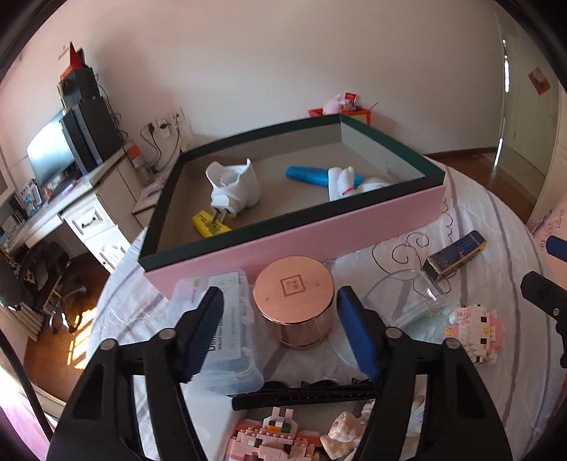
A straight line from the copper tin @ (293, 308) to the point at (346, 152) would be 28.7 centimeters long.
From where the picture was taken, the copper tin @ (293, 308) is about 11.2 centimeters away.
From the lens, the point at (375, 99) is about 119.0 centimeters away.
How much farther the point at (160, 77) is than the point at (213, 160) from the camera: 51.9 centimeters.
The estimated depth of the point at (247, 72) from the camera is 96.4 centimeters.
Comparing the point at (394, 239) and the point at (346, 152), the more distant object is the point at (346, 152).
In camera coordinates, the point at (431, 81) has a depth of 110.1 centimeters.
